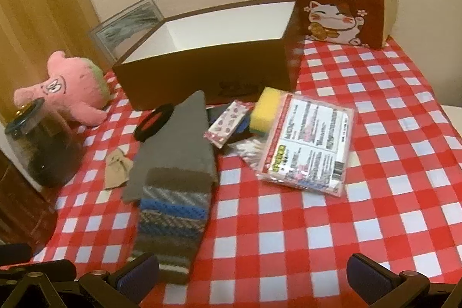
Which is the closer of the two, the beige sock or the printed plastic pack?
The printed plastic pack.

Which is the closer of the two, the striped knitted scarf or the open brown box?
The striped knitted scarf.

Which is the closer of the two, the pink plush toy or the grey cloth?
The grey cloth.

Tell me how wide the printed plastic pack is. In metres, please.
0.11 m.

